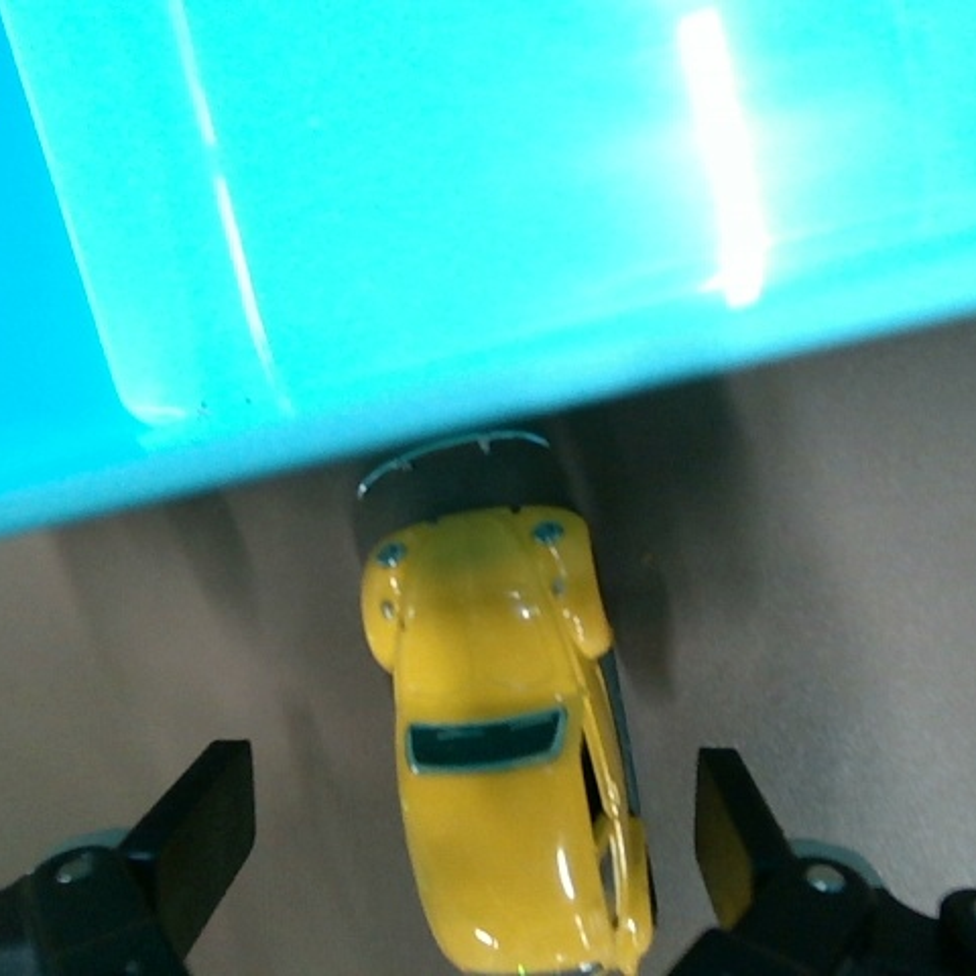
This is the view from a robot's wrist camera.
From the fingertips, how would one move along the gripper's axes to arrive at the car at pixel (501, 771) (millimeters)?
6 right, 14 up and 19 back

